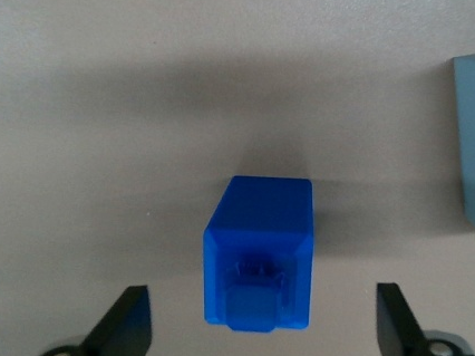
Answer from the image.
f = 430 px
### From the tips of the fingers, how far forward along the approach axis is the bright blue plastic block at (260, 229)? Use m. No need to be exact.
0.02

